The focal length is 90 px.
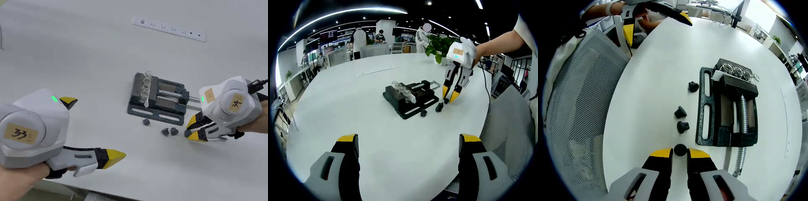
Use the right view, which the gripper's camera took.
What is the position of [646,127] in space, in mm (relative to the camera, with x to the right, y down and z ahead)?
(-54, 36, 139)

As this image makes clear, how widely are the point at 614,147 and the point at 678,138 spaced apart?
0.418ft

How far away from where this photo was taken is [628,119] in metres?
0.142

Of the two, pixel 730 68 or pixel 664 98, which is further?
pixel 664 98

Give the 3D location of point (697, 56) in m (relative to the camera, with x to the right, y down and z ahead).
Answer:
(0.047, -0.122, 0.191)

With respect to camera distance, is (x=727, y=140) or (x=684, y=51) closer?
(x=727, y=140)

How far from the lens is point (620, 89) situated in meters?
0.162

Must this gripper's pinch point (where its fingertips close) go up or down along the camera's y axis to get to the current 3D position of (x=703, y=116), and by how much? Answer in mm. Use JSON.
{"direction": "up", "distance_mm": 44}

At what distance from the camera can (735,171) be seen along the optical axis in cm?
8.5

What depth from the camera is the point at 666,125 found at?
0.140 m

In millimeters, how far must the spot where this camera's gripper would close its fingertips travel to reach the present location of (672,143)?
15

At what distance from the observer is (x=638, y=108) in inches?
5.85

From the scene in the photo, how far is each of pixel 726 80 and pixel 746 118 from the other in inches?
2.58

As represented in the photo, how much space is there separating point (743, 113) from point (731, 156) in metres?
0.081

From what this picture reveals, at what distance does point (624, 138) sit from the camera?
13.1cm

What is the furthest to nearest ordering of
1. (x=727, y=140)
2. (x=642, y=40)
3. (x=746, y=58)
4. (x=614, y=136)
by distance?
(x=642, y=40) > (x=746, y=58) > (x=614, y=136) > (x=727, y=140)

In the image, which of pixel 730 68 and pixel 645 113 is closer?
pixel 730 68

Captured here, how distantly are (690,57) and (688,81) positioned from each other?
7.2 centimetres

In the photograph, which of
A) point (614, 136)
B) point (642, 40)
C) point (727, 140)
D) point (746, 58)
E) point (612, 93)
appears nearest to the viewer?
point (727, 140)

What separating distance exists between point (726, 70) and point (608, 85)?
0.257m

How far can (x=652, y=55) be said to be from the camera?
19.3 centimetres

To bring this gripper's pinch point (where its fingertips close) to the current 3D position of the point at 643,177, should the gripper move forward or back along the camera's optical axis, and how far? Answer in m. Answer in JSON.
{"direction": "back", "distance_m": 0.078}

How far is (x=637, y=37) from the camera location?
59.4cm

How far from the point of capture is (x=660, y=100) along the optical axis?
0.153m

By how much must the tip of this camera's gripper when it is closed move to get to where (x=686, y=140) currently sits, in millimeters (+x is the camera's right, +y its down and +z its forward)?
(8, -8, 7)

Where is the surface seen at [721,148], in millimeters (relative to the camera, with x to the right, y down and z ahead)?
(73, 73, 127)

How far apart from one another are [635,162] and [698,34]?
40.3 centimetres
